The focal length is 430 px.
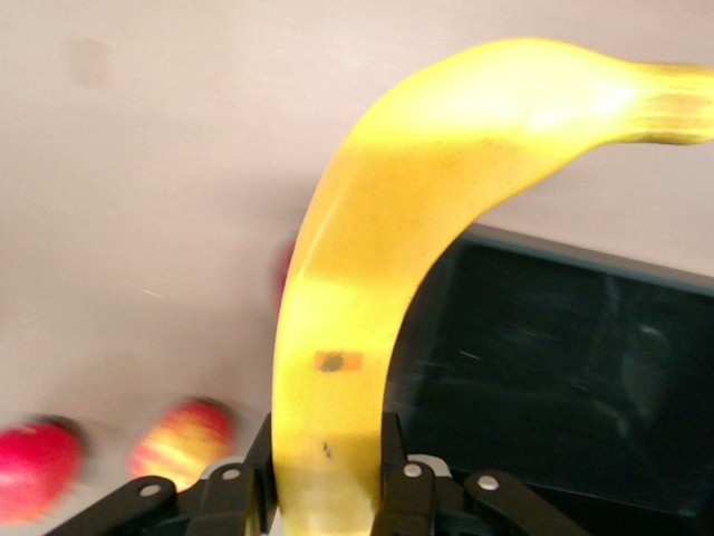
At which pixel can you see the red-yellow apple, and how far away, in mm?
(184,441), 328 mm

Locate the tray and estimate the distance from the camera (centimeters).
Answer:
(559,369), 35.6 centimeters

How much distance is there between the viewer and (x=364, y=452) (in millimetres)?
119

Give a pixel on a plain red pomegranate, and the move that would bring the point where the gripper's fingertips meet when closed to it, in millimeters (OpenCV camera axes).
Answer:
[34,469], offset (-251, 95, 179)

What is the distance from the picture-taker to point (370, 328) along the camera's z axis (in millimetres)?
109

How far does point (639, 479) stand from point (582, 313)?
0.590 feet

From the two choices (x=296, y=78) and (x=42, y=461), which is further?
(x=42, y=461)

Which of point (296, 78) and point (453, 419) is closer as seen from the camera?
point (296, 78)

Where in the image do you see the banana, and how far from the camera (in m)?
(368, 279), 0.105 m

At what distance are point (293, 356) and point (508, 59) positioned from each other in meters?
0.086

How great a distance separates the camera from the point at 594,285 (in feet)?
1.089

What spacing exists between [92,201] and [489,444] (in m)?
0.384

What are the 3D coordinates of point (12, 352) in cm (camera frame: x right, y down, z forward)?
(-30.3, 6.9, 37.3)

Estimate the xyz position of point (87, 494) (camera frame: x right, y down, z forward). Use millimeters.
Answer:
(-269, 218, 422)

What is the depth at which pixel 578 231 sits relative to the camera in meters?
0.319

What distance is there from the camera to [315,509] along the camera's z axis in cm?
12.6

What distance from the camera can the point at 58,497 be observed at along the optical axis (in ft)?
1.181

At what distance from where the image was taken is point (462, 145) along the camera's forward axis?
9.5 cm

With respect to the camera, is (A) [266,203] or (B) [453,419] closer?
(A) [266,203]

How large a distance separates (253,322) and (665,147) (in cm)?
33.0

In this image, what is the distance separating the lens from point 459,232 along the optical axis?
103 millimetres
